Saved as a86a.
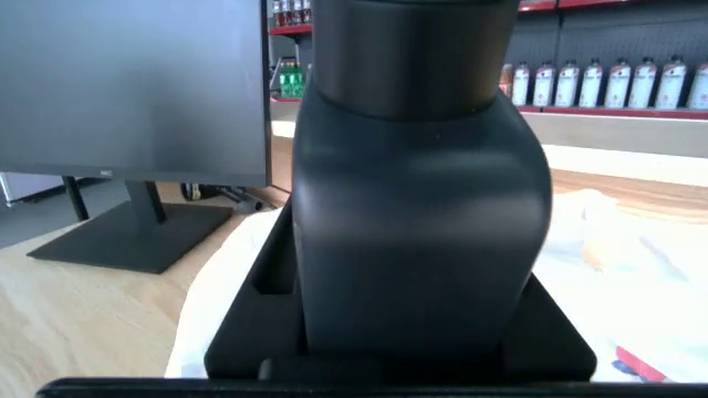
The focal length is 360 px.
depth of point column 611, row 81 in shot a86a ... 1.459 m
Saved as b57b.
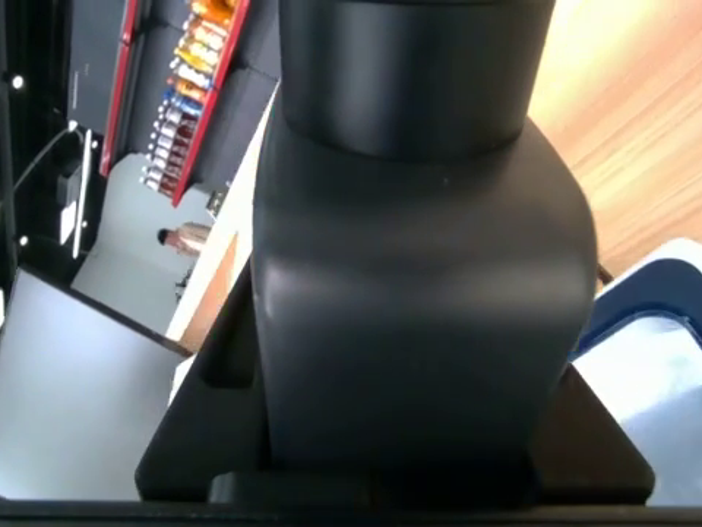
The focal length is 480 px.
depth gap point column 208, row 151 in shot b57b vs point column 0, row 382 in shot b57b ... 1.607 m
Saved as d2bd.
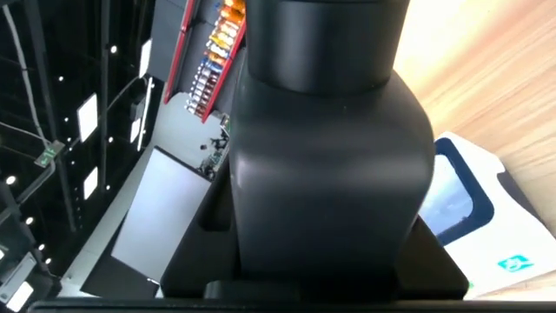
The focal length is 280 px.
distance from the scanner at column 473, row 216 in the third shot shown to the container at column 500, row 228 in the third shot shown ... 0.018 m
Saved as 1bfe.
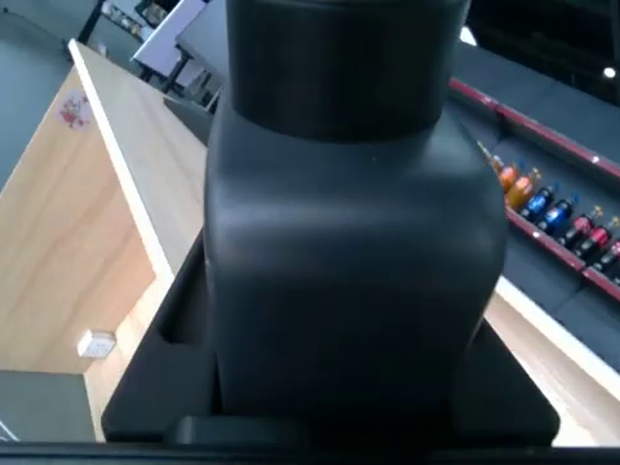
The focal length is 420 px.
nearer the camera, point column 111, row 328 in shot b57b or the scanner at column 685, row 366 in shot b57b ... The scanner at column 685, row 366 in shot b57b
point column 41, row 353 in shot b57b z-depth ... 0.661 m
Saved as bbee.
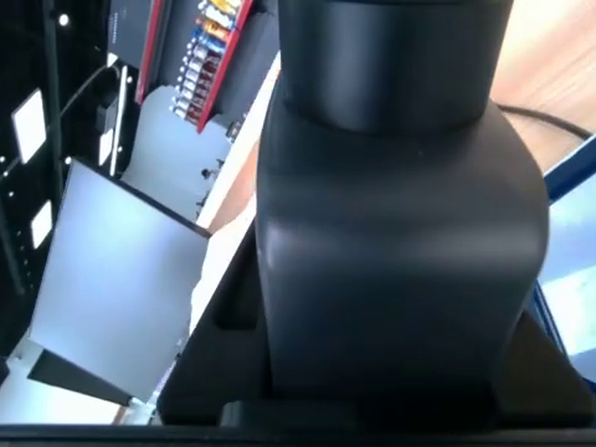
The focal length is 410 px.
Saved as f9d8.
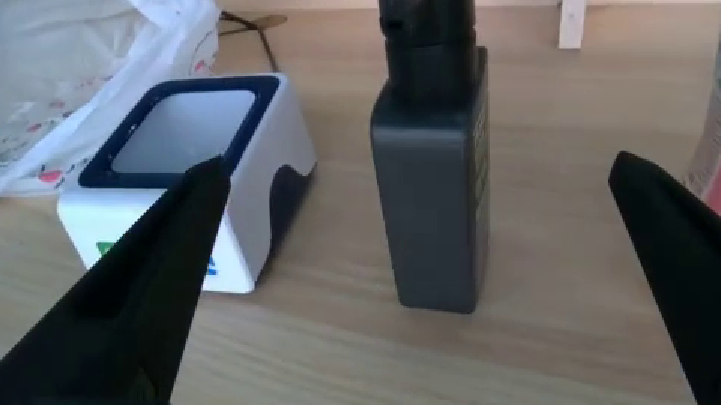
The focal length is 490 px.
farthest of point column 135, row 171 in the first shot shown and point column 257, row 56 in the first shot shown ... Point column 135, row 171 in the first shot shown
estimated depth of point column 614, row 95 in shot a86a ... 1.456 m
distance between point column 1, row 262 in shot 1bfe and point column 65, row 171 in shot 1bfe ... 0.318 m
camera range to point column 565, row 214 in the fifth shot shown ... 0.154 m
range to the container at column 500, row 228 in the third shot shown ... 0.204 m
